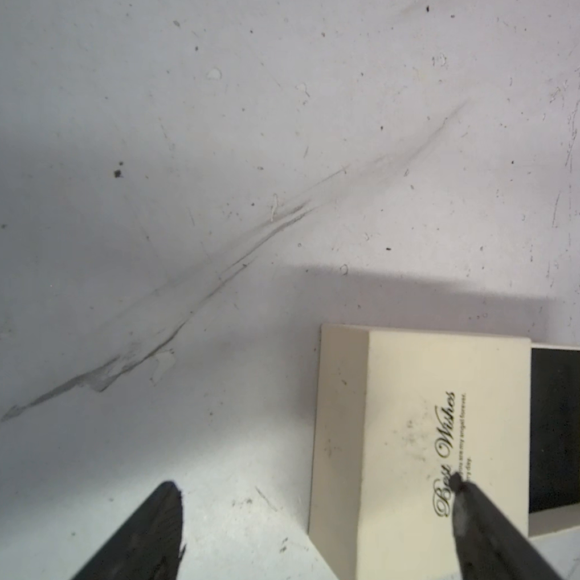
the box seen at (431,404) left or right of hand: right
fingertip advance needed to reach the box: 4.1 cm
